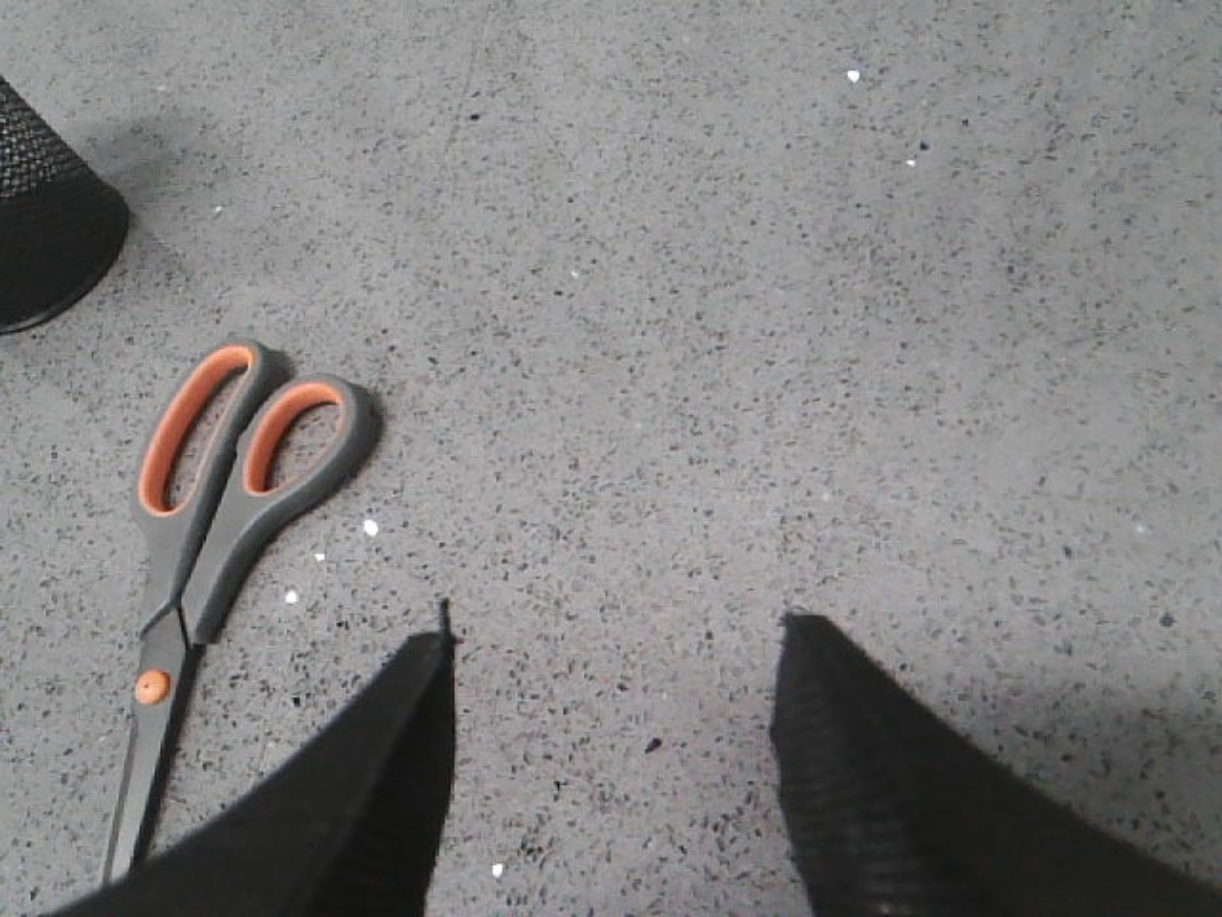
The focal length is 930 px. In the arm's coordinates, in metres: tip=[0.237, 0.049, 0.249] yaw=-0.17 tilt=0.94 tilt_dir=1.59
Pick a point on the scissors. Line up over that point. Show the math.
Scissors: at (205, 539)
Spot straight below the gripper: (761, 848)
Error right in the picture ≈ -0.164 m
Error up in the picture ≈ 0.099 m
Picture right, in the arm's axes = (cos(yaw), sin(yaw)) = (cos(-0.17), sin(-0.17)) = (0.986, -0.169)
Picture up, in the arm's axes = (-sin(yaw), cos(yaw)) = (0.169, 0.986)
Move = error right × picture right + error up × picture up = -0.164 × (0.986, -0.169) + 0.099 × (0.169, 0.986) = (-0.145, 0.125) m
New position = tip + move = (0.237, 0.049) + (-0.145, 0.125) = (0.092, 0.174) m
Distance to move = √((-0.145)² + 0.125²) = 0.191 m
Lined up before moving (within 0.02 m)? 0.191 ≥ 0.02, so no
